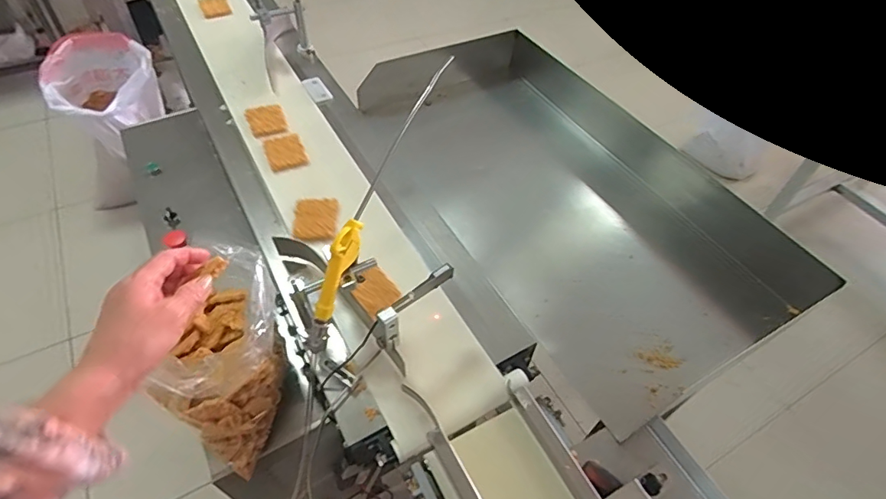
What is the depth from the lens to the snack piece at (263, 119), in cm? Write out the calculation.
Edges: (248, 123), (285, 115)
Real span across the view: about 7.6 cm
Span in the image = sqrt((285 - 248)^2 + (123 - 115)^2) = 38 px
Focal length: about 490 px
Distance from the camera = focal length * real span / span in the image = 490 * 7.6 / 38 = 98.0 cm
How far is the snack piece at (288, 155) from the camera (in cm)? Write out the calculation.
Edges: (267, 160), (305, 149)
Real span across the view: about 7.5 cm
Span in the image = sqrt((305 - 267)^2 + (160 - 149)^2) = 40 px
Distance from the camera = focal length * real span / span in the image = 490 * 7.5 / 40 = 91.9 cm
